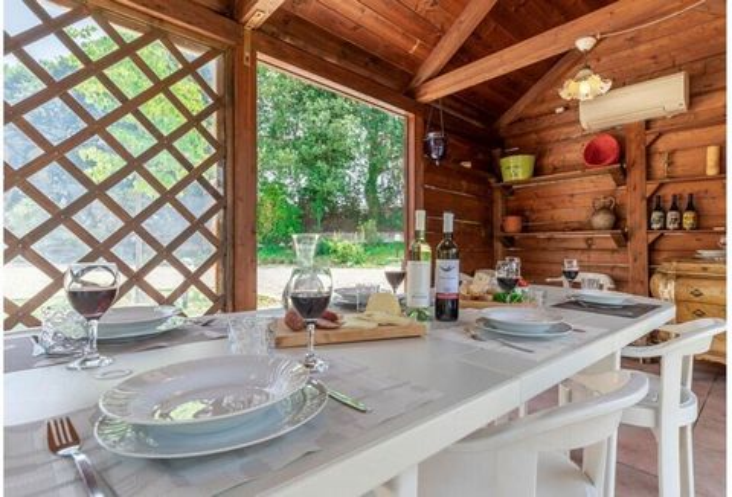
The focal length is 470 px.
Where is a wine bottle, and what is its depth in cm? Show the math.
Position in the image: (447, 273)
Opposite edges: (446, 320), (449, 212)
Span in the image = √((449 − 446)² + (320 − 212)²) = 108 px
Physical span ≈ 29.1 cm
Distance from the camera = focal length × physical span ÷ span in the image = 470 × 29.1 ÷ 108 = 126.6 cm
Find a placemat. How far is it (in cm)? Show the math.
Position in the image: (609, 311)
Opposite edges: (552, 305), (656, 308)
Span in the image = √((656 − 552)² + (308 − 305)²) = 104 px
Physical span ≈ 33.7 cm
Distance from the camera = focal length × physical span ÷ span in the image = 470 × 33.7 ÷ 104 = 152.3 cm
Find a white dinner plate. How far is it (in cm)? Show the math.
Position in the image: (217, 439)
Opposite edges: (107, 448), (324, 406)
Span in the image = √((324 − 107)² + (448 − 406)²) = 221 px
Physical span ≈ 28.9 cm
Distance from the camera = focal length × physical span ÷ span in the image = 470 × 28.9 ÷ 221 = 61.5 cm
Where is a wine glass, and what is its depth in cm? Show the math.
Position in the image: (92, 304)
Opposite edges: (90, 368), (92, 262)
Span in the image = √((92 − 90)² + (368 − 262)²) = 106 px
Physical span ≈ 20.6 cm
Distance from the camera = focal length × physical span ÷ span in the image = 470 × 20.6 ÷ 106 = 91.3 cm
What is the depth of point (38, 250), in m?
2.07
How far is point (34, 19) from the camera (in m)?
2.05
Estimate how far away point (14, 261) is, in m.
2.00
